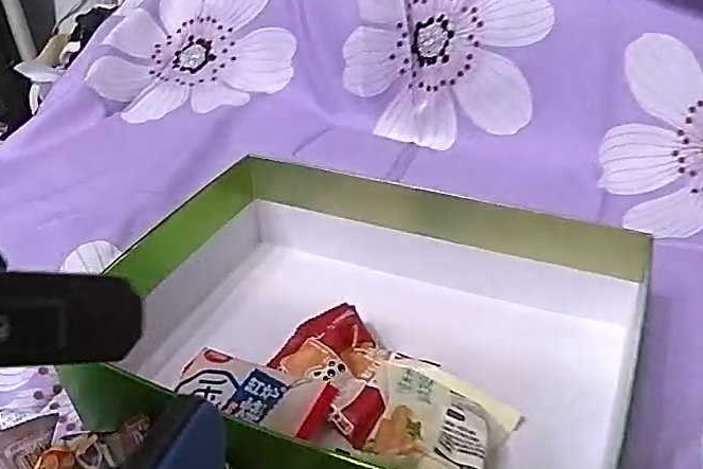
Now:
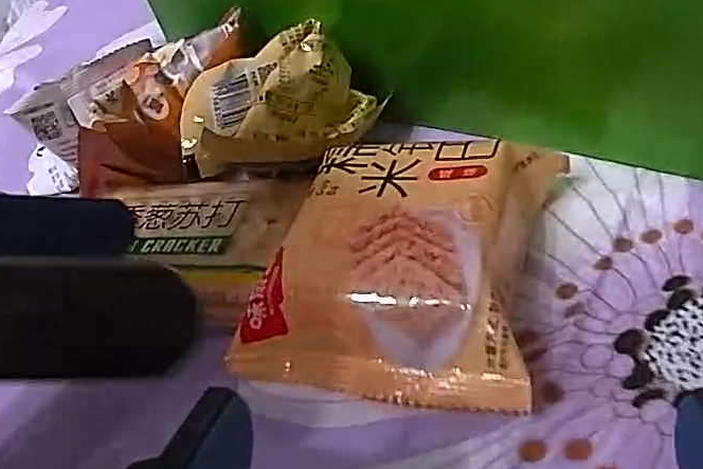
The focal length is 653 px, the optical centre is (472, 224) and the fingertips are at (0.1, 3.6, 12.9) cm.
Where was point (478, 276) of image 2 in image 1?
out of view
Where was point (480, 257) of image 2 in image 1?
out of view
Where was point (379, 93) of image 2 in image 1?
out of view
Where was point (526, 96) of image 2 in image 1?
out of view
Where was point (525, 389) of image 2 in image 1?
out of view
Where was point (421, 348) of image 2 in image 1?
out of view
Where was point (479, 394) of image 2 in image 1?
out of view
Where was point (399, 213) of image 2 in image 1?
out of view
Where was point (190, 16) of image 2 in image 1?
[100, 409]
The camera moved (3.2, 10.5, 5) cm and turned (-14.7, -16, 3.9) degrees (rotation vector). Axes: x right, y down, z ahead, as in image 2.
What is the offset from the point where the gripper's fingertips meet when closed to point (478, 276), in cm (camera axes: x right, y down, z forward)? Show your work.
Same point in image 1: out of view, so can't triangulate
Depth ≈ 15.4 cm
Right of the camera = (x − centre x) × depth / focal length = (478 − 472) × 15.4 / 653 = 0.1 cm
Down from the camera = (y − centre y) × depth / focal length = (276 − 224) × 15.4 / 653 = 1.2 cm
From the fingertips = (right, down, depth) − fingertips = (0.1, 1.2, 15.4) − (0.1, 3.6, 12.9) = (0.0, -2.4, 2.5) cm
Between the fingers? no
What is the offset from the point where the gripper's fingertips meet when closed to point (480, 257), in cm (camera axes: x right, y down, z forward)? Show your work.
Same point in image 1: out of view, so can't triangulate
Depth ≈ 15.7 cm
Right of the camera = (x − centre x) × depth / focal length = (480 − 472) × 15.7 / 653 = 0.2 cm
Down from the camera = (y − centre y) × depth / focal length = (257 − 224) × 15.7 / 653 = 0.8 cm
From the fingertips = (right, down, depth) − fingertips = (0.2, 0.8, 15.7) − (0.1, 3.6, 12.9) = (0.1, -2.8, 2.8) cm
Between the fingers? no
